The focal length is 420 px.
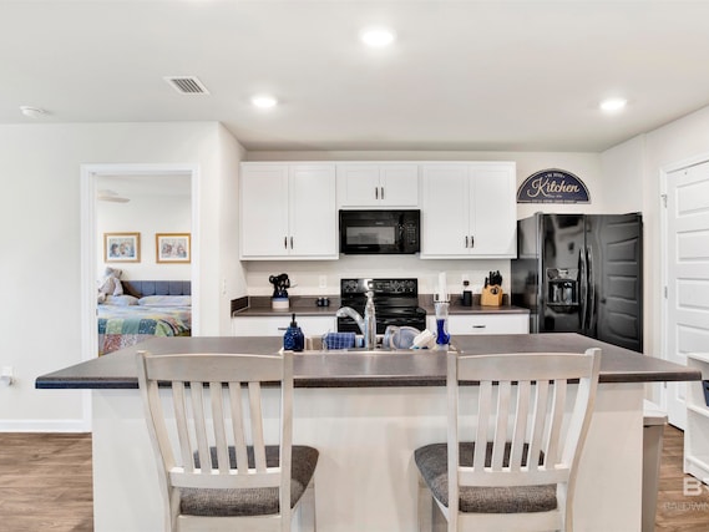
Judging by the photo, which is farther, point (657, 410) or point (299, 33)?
point (299, 33)

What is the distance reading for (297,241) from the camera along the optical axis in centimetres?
394

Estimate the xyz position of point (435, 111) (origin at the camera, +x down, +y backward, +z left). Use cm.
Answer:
(-113, -309, -59)

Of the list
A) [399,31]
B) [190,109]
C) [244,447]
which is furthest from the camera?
[190,109]

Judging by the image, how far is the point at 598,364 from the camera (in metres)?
1.17

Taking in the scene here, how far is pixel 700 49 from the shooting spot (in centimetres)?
217

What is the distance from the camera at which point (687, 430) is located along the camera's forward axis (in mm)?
2529

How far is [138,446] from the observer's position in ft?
5.33

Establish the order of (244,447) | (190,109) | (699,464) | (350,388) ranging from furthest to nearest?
1. (190,109)
2. (699,464)
3. (350,388)
4. (244,447)

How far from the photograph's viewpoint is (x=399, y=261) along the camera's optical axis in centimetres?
429

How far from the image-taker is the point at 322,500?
5.28 feet

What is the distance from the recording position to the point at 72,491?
8.33ft

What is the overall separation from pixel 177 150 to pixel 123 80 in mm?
792

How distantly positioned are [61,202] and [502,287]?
4.01m

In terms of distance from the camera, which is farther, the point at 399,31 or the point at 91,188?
the point at 91,188

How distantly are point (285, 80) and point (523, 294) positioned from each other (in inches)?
110

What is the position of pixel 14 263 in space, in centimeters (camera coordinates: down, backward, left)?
(-2, -350, 273)

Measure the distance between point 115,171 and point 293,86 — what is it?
1718 millimetres

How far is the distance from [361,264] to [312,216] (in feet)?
2.40

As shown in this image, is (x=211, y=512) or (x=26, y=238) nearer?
(x=211, y=512)

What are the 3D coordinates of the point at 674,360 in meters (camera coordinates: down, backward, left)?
(0.77, -3.37, -2.61)

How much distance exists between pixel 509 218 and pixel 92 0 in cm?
342

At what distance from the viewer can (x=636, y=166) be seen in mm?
3718
